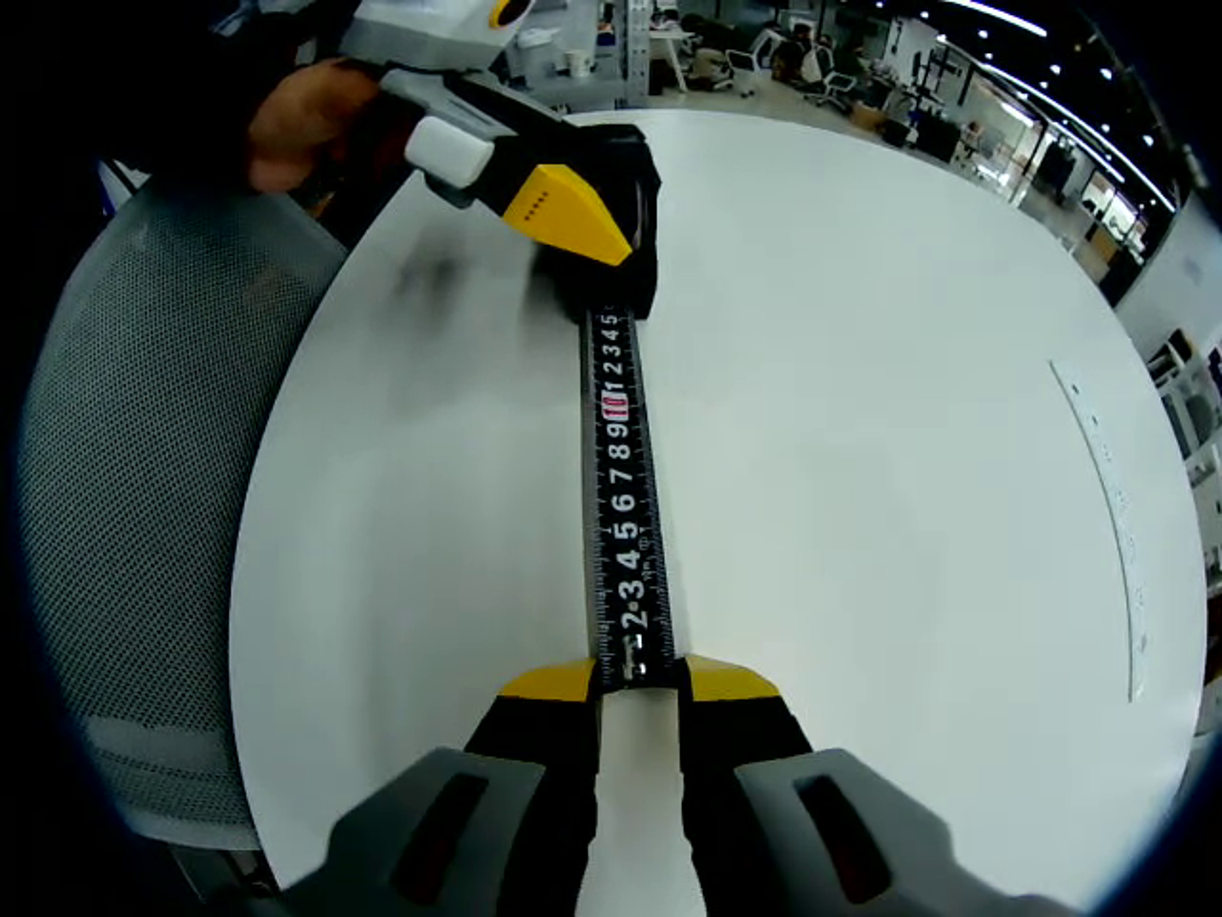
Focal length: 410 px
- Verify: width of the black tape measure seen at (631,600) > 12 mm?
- Yes.
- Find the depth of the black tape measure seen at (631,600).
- 12.2 cm.
